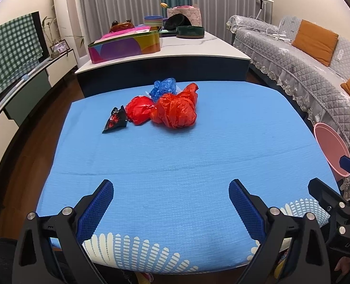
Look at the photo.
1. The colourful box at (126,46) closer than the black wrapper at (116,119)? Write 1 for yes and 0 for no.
0
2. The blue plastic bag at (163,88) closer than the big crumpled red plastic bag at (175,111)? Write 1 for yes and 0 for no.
0
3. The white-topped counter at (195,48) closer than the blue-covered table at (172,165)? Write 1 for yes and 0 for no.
0
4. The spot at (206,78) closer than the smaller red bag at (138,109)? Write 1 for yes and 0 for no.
0
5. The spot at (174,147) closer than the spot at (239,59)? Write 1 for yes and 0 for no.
1
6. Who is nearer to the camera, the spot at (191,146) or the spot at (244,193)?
The spot at (244,193).
